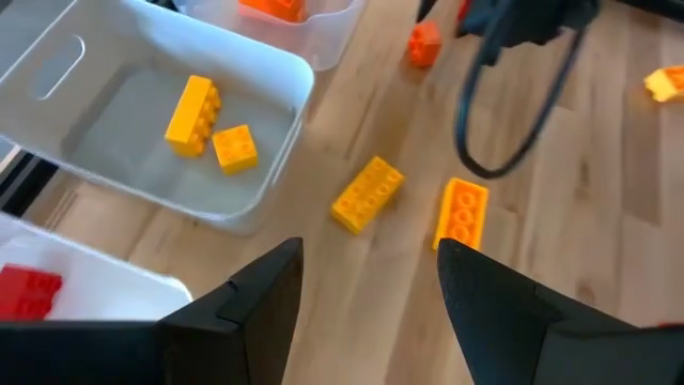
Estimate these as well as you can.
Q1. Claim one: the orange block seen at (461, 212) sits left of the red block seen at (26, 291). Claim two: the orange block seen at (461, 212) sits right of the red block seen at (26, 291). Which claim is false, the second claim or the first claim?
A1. the first claim

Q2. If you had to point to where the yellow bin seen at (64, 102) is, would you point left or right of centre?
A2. left

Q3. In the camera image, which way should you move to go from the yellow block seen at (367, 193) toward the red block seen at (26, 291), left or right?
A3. left

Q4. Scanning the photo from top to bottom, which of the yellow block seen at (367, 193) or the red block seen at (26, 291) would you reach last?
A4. the red block

